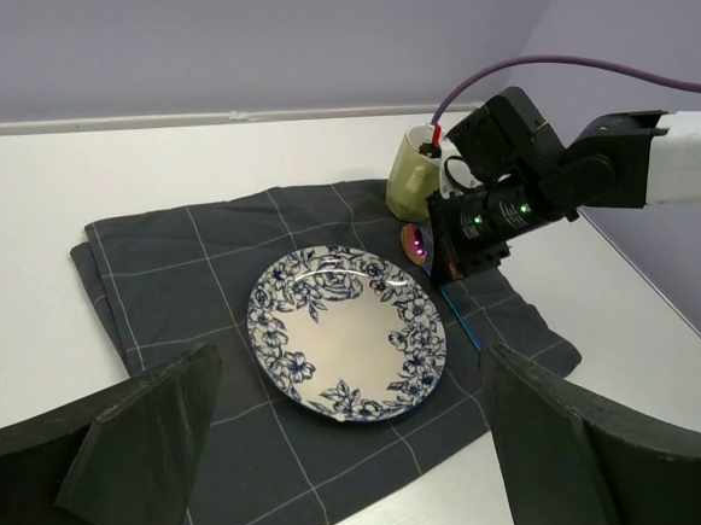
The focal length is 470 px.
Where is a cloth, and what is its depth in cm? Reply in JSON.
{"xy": [285, 471], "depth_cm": 39.9}
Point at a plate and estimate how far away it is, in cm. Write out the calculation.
Location: (346, 332)
Opposite edges: (254, 287), (438, 379)
Size in the image = sqrt((438 - 254)**2 + (379 - 287)**2) = 206 px
Actual size ~ 21.1 cm
Depth = focal length * actual size / size in the image = 470 * 21.1 / 206 = 48.1 cm
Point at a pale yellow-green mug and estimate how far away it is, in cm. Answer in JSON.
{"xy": [414, 180], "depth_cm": 57.8}
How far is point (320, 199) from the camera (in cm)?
59.8
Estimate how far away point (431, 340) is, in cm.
51.8
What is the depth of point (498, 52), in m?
0.873
